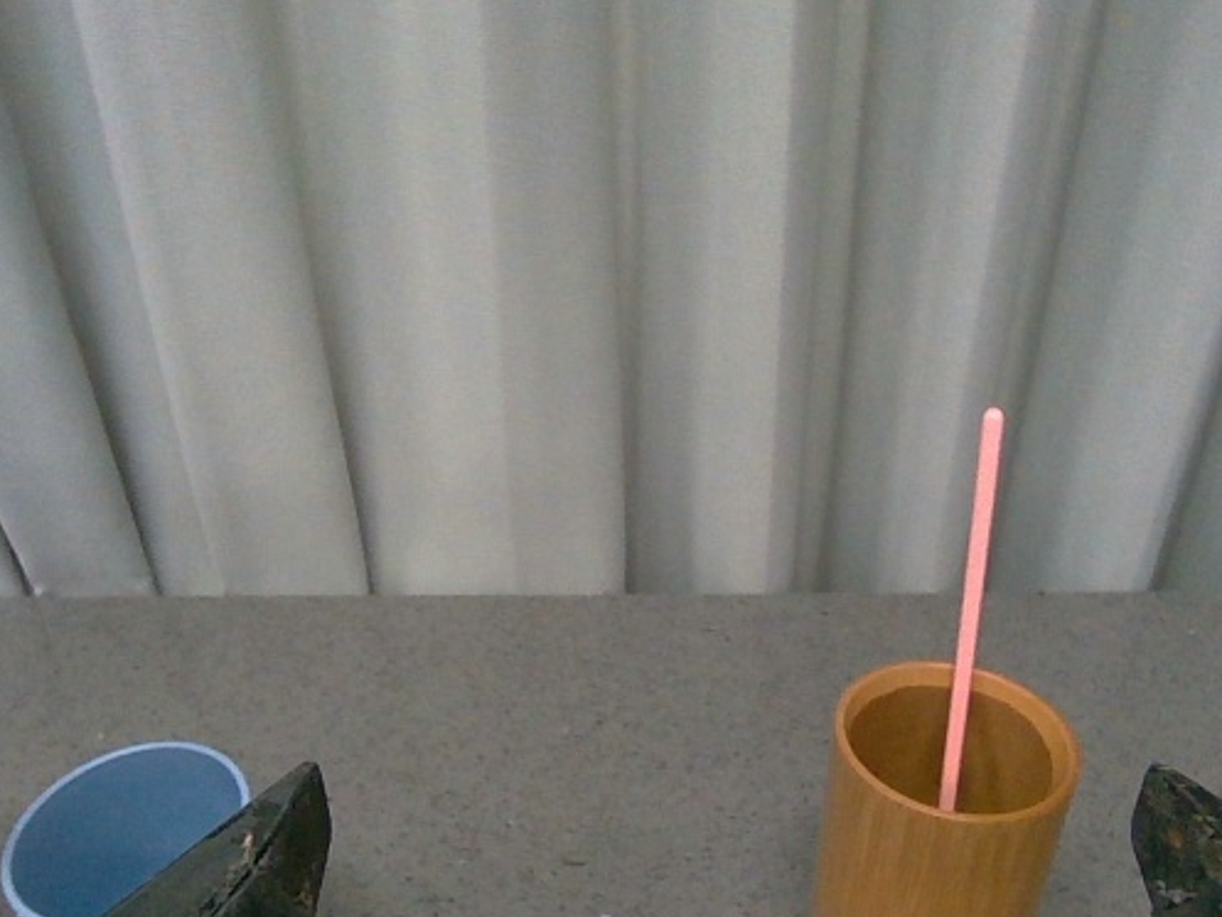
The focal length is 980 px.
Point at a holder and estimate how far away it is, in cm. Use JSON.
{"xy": [942, 898], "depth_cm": 32.0}
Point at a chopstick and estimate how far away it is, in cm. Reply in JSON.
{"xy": [972, 606], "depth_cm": 35.5}
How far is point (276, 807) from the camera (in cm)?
8.9
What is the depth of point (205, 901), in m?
0.078
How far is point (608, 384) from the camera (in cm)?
59.2
